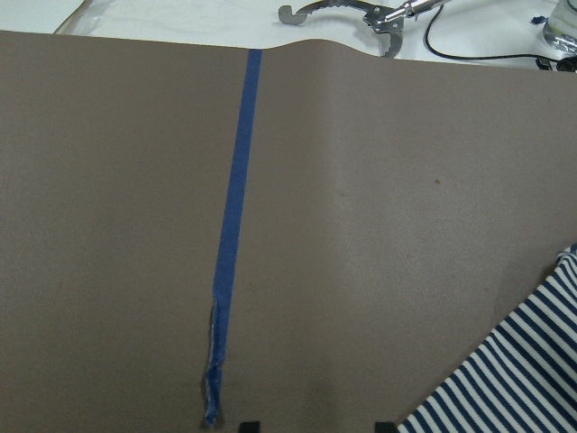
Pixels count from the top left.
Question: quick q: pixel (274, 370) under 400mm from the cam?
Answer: yep

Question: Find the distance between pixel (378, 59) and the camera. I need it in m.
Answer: around 0.316m

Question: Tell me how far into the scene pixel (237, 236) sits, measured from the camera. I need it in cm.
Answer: around 22.8cm

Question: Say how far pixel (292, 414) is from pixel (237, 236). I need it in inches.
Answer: around 3.7in

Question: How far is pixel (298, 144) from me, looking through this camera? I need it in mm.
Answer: around 266mm

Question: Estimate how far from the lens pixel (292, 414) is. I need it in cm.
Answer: around 18.2cm

